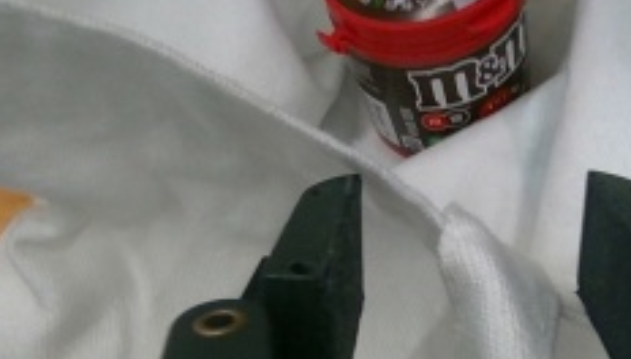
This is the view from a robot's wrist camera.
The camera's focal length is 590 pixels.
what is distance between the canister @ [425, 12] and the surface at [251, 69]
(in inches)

2.7 inches.

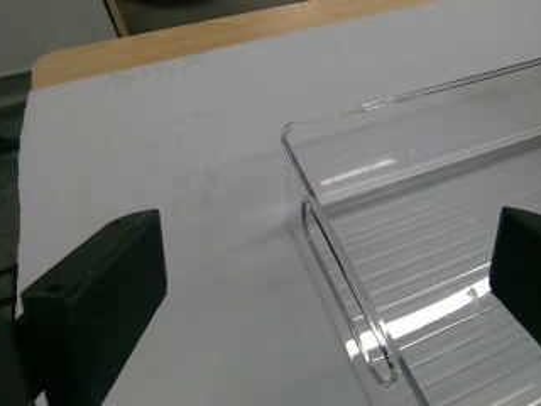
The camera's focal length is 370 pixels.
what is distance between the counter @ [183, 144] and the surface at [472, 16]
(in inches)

13.6 inches.

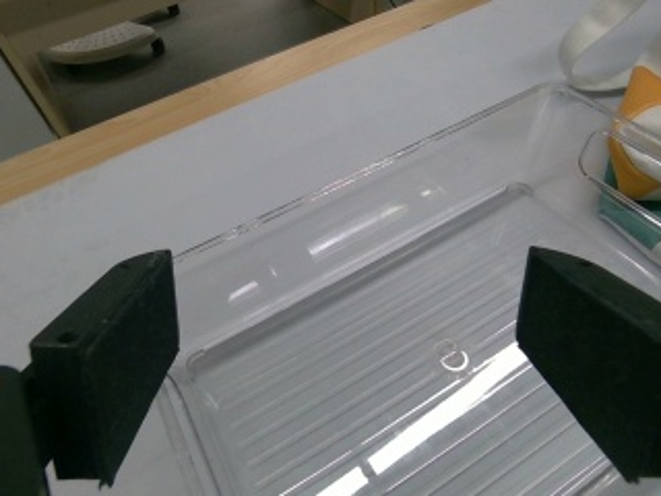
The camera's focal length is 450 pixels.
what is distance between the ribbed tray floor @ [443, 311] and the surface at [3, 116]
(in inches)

55.0 inches.

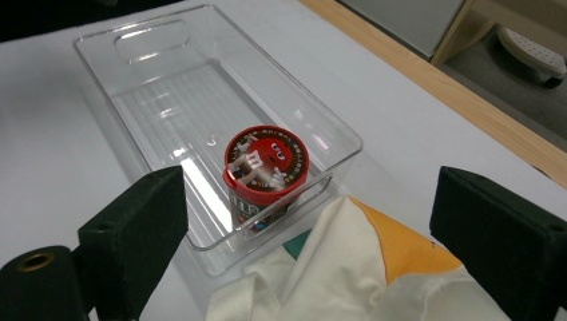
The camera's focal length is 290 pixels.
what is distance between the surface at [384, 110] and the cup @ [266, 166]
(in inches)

9.0 inches.

